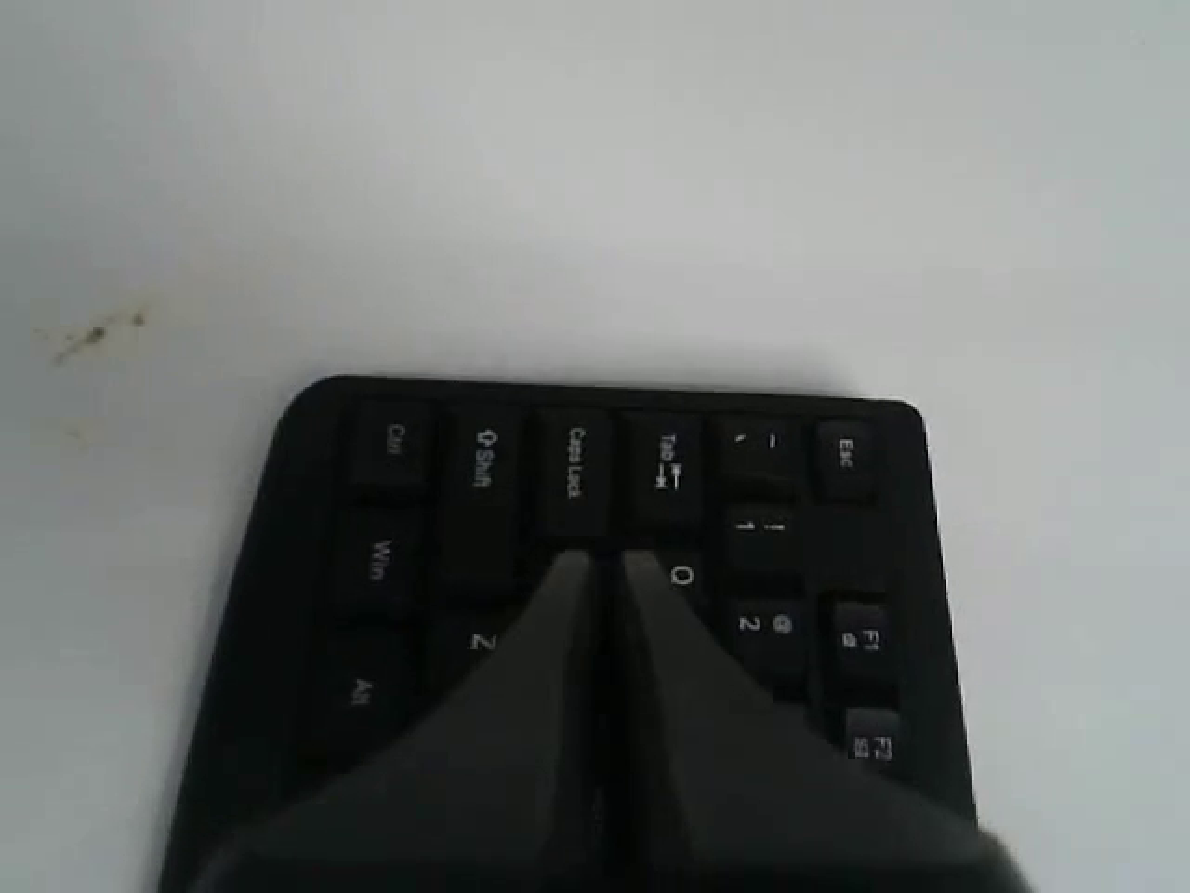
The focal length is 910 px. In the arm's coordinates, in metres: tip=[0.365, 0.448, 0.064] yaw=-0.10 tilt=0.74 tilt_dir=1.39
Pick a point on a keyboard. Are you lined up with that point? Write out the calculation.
Keyboard: pixel (419, 503)
Where the gripper would land if lowered straight down: (566, 705)
Gap right in the picture ≈ -0.032 m
Gap up in the picture ≈ 0.037 m
Picture right, in the arm's axes = (cos(yaw), sin(yaw)) = (cos(-0.10), sin(-0.10)) = (0.995, -0.100)
Picture up, in the arm's axes = (-sin(yaw), cos(yaw)) = (0.100, 0.995)
Move = gap right · picture right + gap up · picture up = -0.032 · (0.995, -0.100) + 0.037 · (0.100, 0.995) = (-0.028, 0.040) m
Goal = tip + move = (0.365, 0.448) + (-0.028, 0.040) = (0.337, 0.488) m
Length of the move = √((-0.028)² + 0.040²) = 0.049 m
Lined up (within 0.02 m)? 0.049 ≥ 0.02, so no
